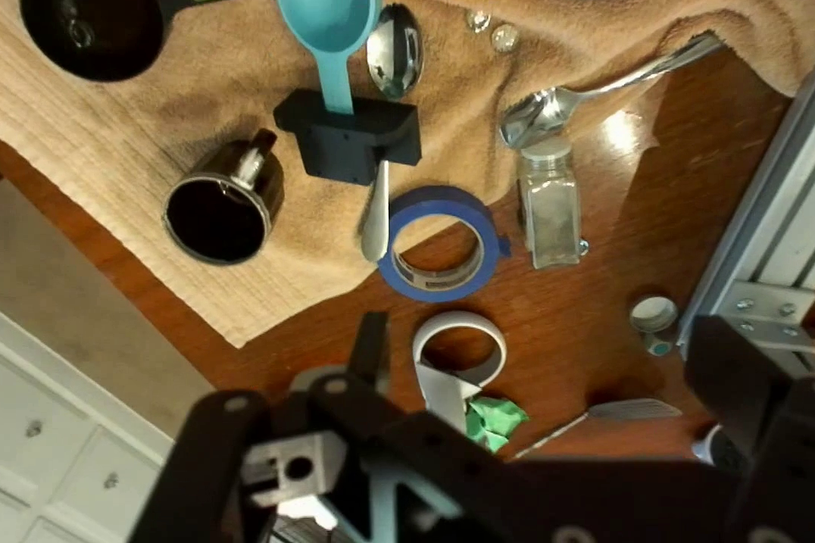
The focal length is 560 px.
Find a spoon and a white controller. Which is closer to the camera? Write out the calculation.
Spoon: pixel (538, 118), depth ≈ 41.7 cm
White controller: pixel (458, 319), depth ≈ 54.2 cm
Compare the depths: 41.7 < 54.2
Closer: spoon
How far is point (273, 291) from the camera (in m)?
0.54
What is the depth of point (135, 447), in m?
1.69
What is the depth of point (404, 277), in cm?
50.3
